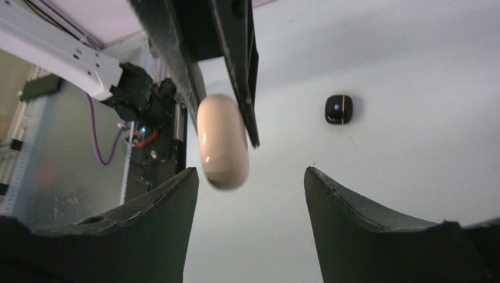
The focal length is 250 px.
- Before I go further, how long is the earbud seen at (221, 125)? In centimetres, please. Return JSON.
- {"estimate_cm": 5.0}
